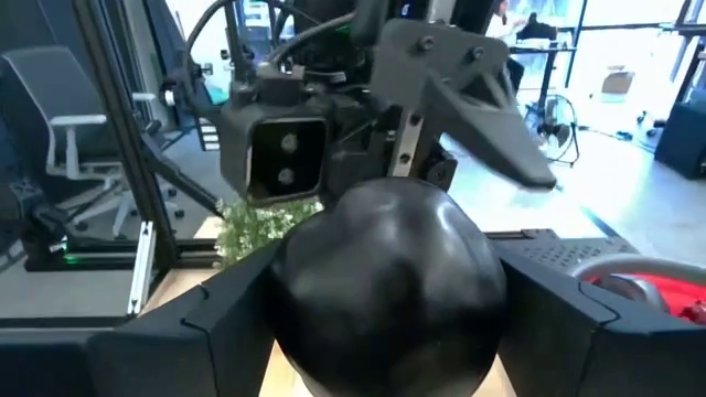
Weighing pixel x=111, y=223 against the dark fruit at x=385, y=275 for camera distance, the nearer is the dark fruit at x=385, y=275.
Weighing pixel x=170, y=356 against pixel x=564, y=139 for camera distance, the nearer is pixel x=170, y=356.
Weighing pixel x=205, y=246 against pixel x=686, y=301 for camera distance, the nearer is pixel x=686, y=301.
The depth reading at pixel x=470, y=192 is 2.65 m.
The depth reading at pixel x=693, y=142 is 2.61 m.
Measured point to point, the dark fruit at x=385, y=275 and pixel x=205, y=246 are 0.71 m apart.
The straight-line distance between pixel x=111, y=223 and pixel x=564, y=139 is 3.43 m.
